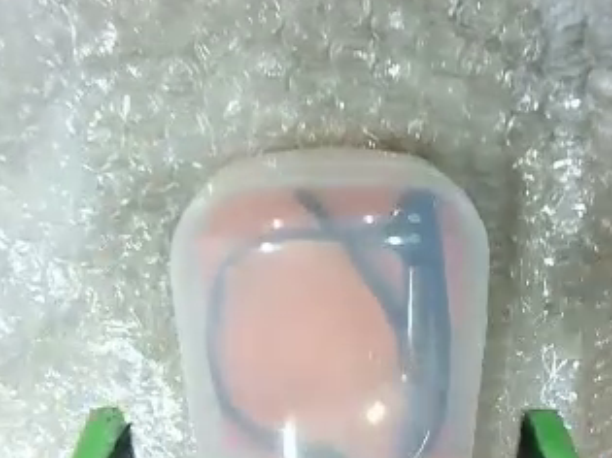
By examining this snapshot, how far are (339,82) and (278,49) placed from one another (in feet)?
0.044

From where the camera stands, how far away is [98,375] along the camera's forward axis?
0.164 metres

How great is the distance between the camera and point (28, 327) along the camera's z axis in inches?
6.30

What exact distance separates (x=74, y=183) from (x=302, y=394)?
66 millimetres

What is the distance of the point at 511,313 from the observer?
14.5 centimetres

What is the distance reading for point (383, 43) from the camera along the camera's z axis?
13.2 centimetres

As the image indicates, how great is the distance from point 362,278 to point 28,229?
77 millimetres

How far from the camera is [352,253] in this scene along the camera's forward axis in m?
0.129

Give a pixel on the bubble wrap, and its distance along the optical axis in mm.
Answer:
(8,158), 145 mm

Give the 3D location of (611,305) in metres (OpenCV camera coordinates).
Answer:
(0.065, 0.016, 0.139)

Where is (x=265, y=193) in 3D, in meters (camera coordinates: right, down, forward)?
(-0.008, -0.007, 0.130)

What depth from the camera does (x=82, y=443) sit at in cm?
12.2

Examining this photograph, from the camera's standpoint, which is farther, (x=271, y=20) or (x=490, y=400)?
(x=490, y=400)

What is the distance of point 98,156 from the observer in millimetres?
144

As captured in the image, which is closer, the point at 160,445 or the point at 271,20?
the point at 271,20

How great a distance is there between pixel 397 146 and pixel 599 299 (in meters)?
0.054

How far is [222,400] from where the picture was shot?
0.474 feet
